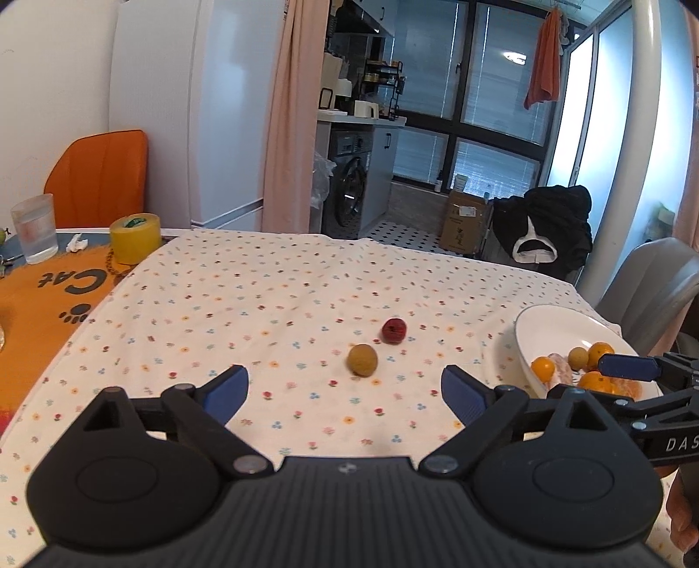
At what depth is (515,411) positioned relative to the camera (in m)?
0.076

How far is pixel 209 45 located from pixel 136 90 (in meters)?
0.331

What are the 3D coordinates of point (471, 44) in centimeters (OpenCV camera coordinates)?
(102.4, -204.1, 195.2)

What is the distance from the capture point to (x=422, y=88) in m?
2.326

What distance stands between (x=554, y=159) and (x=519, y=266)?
147.0 cm

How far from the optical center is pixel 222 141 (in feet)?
2.795

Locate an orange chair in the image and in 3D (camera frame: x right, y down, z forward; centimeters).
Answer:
(103, 175), at (-76.8, -37.1, 76.4)

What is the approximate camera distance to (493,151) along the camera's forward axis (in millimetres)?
2340

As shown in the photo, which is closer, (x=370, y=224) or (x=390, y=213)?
(x=370, y=224)

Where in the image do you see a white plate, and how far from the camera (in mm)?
(542,332), 325 mm

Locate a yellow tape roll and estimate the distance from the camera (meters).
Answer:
(134, 238), 0.370 meters

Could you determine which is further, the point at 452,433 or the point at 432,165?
the point at 432,165

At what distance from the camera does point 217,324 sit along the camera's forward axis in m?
0.301

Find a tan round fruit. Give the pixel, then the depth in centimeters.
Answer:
(363, 359), 26.7 centimeters

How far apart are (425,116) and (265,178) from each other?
1.937 meters

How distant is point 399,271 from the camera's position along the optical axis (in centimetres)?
43.6

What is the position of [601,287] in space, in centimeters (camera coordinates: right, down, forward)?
(103.7, -2.1, 102.5)

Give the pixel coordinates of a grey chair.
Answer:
(651, 289)

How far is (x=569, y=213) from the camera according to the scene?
985 millimetres

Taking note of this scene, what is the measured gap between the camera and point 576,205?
1014 mm

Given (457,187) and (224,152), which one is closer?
(224,152)

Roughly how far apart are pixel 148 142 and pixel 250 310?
2.826 ft
